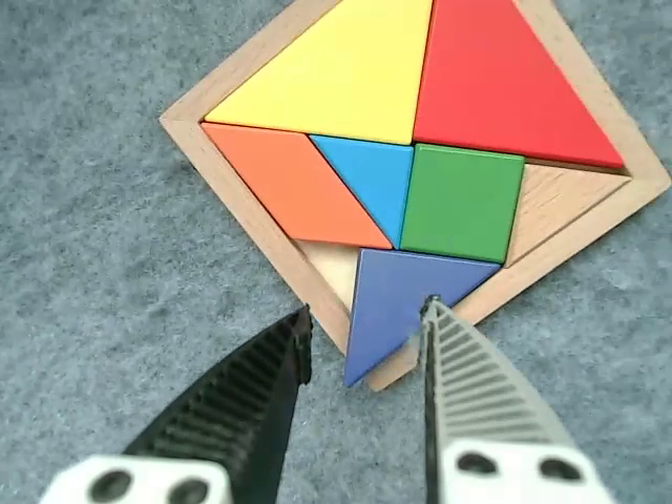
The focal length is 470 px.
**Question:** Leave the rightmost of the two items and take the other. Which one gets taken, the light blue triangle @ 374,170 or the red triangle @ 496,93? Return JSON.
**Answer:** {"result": "the light blue triangle"}

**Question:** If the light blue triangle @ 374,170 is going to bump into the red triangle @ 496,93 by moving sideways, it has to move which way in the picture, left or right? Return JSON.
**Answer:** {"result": "right"}

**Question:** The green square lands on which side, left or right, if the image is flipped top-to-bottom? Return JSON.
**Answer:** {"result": "right"}

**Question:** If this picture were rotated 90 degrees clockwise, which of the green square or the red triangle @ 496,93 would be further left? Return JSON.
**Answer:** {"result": "the green square"}

